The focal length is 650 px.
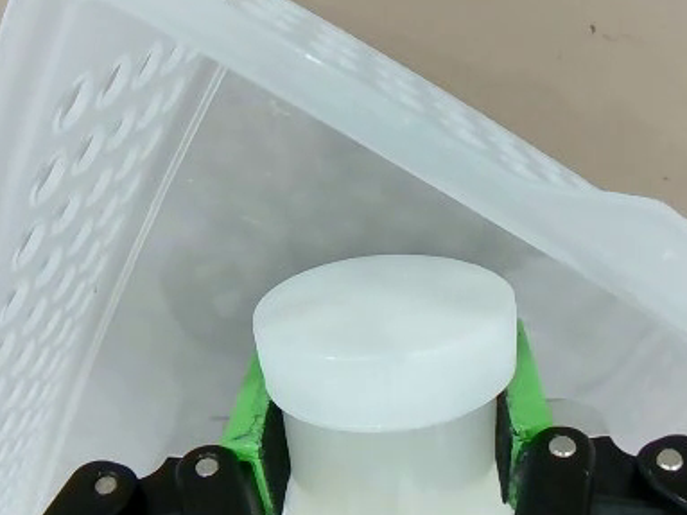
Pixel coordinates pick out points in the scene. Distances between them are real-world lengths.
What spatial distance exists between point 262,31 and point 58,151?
4.5cm

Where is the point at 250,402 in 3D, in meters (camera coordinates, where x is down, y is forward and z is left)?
(0.029, 0.129, 0.019)

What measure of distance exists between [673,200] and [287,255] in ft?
0.313

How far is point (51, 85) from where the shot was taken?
0.071 meters

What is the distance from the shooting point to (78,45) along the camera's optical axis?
7.1cm

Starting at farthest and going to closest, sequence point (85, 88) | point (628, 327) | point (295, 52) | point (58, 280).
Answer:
point (628, 327), point (58, 280), point (85, 88), point (295, 52)

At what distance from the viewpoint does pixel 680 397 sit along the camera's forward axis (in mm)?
174

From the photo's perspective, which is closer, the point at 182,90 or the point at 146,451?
the point at 182,90

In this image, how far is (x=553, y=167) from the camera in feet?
0.447

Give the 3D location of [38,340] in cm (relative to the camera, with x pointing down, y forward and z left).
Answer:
(1.8, 12.6, 6.4)

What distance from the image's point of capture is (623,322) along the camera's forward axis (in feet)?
0.530

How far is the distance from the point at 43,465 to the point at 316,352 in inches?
5.72

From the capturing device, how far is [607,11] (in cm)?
12.3

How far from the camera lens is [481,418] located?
12.1 cm

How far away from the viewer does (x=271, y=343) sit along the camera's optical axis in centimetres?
12.2

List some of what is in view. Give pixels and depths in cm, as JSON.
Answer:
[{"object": "flask", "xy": [375, 341], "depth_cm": 11.5}]

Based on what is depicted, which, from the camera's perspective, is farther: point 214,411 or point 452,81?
point 214,411

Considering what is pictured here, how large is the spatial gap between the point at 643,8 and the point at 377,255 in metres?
0.080
